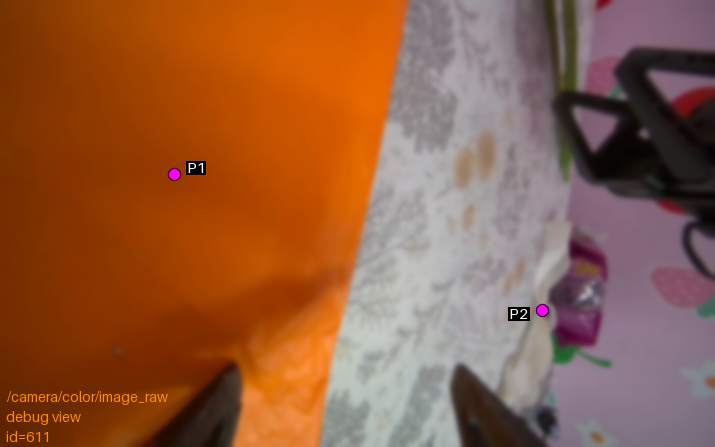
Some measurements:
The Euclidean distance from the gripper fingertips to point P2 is 41.6 cm.
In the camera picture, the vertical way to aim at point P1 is up.
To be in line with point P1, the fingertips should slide 5.1 cm left.
